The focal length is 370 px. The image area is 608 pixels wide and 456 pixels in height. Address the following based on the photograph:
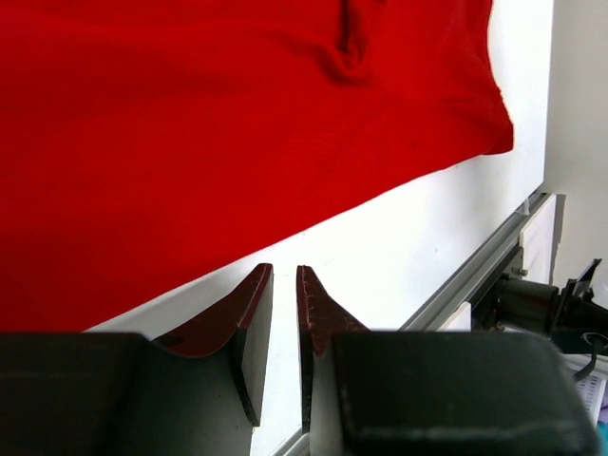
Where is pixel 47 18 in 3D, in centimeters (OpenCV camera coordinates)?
(-7.5, -6.4, 11.1)

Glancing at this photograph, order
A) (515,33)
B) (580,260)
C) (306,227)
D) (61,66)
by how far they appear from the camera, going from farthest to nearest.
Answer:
(580,260)
(515,33)
(306,227)
(61,66)

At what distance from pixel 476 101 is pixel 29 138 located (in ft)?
1.06

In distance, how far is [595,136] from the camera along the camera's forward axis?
1.880 ft

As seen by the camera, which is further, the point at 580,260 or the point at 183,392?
the point at 580,260

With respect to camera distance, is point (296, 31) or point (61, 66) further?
point (296, 31)

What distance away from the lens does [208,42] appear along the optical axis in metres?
0.15

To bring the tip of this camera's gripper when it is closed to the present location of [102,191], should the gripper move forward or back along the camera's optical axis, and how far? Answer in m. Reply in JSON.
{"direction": "back", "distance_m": 0.021}

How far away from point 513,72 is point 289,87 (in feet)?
1.20

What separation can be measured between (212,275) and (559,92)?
64.4 cm

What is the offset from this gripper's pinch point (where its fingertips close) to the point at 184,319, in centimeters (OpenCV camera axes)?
(-4.3, 2.1, 1.0)

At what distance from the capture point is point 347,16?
204 millimetres

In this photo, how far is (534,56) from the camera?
47.1cm

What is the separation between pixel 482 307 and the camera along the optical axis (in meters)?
0.43

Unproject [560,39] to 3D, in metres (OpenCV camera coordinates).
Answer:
(0.388, -0.283, 0.543)

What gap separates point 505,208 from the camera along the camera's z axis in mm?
475

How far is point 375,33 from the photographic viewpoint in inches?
8.35

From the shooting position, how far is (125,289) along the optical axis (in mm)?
139

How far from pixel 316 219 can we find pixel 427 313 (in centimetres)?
19.1

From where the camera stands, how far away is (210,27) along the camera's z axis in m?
0.15

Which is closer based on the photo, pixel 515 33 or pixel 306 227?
pixel 306 227

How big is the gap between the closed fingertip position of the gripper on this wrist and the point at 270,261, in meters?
0.04

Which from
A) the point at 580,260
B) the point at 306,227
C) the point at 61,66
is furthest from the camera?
the point at 580,260

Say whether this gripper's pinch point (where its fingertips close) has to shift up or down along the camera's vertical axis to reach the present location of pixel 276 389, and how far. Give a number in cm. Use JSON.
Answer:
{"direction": "down", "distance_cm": 7.3}

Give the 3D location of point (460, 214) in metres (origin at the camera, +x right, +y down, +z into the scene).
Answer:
(0.162, -0.017, 0.368)

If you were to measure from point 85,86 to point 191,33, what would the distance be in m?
0.05

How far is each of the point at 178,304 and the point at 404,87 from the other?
202 mm
